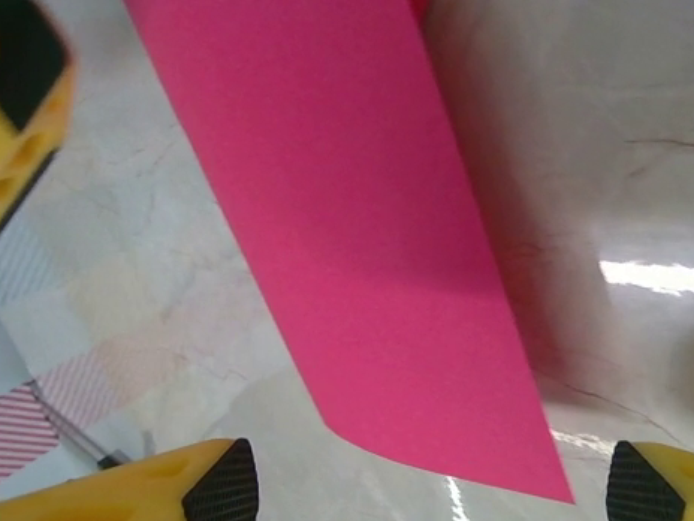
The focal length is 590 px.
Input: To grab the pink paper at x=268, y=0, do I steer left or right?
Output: Horizontally, the pink paper at x=268, y=0 is offset from the gripper to the left.
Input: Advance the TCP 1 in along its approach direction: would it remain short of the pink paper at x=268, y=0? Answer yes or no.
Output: yes
